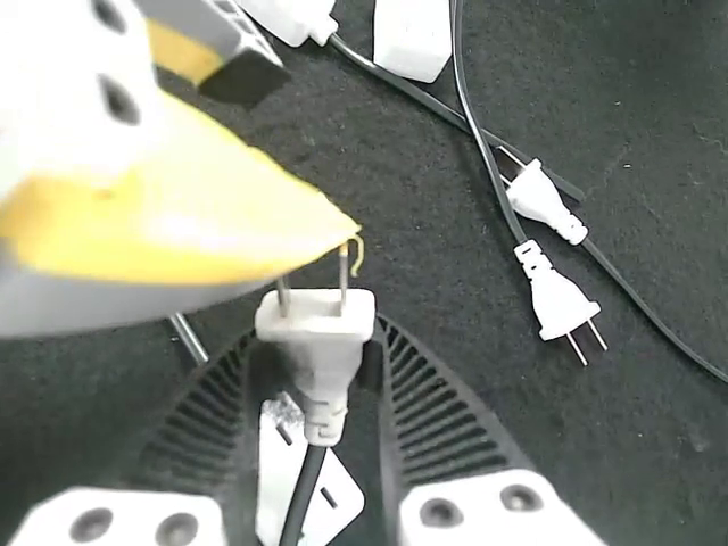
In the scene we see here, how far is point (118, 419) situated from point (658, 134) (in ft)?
0.901

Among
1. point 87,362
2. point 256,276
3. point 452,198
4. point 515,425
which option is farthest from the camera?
point 452,198

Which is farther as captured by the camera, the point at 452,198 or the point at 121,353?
the point at 452,198

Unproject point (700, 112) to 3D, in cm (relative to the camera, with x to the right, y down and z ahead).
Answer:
(18.6, -8.4, 28.1)

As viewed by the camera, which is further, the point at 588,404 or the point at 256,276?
the point at 588,404

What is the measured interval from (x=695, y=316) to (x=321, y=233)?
0.219 m

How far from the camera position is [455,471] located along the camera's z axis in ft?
0.272

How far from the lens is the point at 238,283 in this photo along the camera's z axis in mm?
63

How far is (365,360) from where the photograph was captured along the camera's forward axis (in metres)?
0.115

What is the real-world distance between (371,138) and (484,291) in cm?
7.8

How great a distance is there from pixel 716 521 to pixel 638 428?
0.048 meters

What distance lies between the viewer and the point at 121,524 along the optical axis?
0.226 feet

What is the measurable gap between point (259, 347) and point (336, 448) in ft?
0.241

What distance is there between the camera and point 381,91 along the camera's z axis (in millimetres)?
223

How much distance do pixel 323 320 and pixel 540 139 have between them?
17.6 cm

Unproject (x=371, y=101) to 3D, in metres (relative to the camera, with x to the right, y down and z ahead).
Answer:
(0.006, -0.070, 0.220)

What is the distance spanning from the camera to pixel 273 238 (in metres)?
0.068

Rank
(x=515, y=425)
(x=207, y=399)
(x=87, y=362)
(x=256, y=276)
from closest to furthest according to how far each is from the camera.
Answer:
1. (x=256, y=276)
2. (x=207, y=399)
3. (x=87, y=362)
4. (x=515, y=425)

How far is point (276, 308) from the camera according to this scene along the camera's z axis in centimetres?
11.2

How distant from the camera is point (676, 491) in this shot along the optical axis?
7.92 inches

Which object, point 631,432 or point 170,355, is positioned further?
point 631,432

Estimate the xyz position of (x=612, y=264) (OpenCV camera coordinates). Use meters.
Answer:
(0.112, -0.001, 0.229)

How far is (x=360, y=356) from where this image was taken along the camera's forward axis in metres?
0.111
